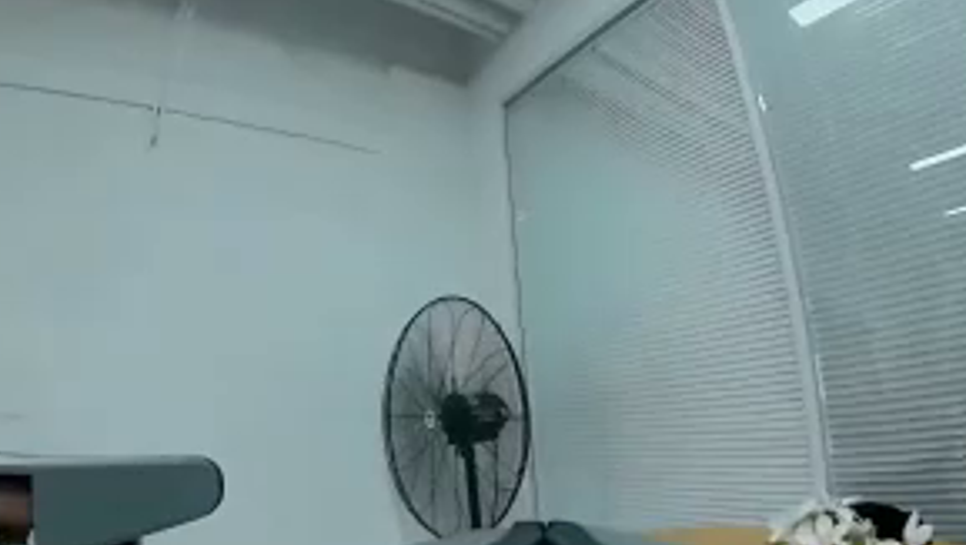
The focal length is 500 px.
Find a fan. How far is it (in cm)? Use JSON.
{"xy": [456, 396], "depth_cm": 159.1}
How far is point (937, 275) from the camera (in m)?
0.918
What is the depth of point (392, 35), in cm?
228.4
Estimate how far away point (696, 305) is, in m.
1.395
